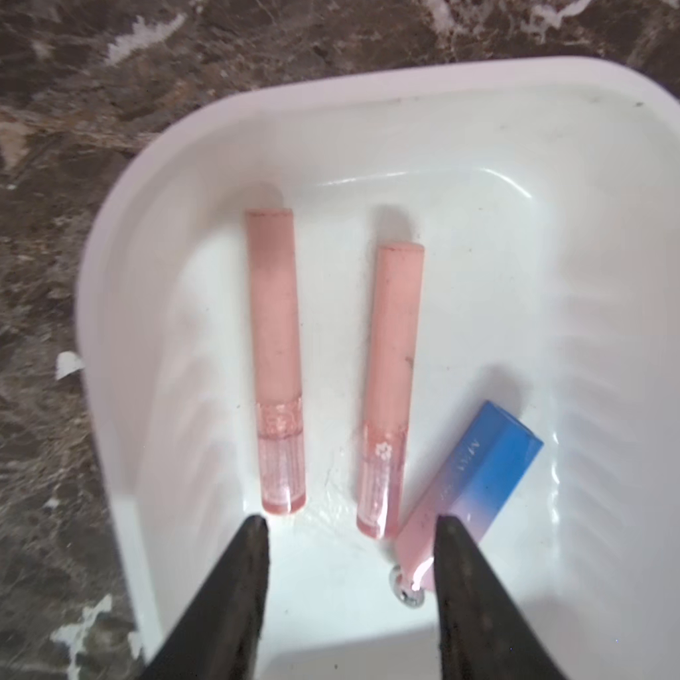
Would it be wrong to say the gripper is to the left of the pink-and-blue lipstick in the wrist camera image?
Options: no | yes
no
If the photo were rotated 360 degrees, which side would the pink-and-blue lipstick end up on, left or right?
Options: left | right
right
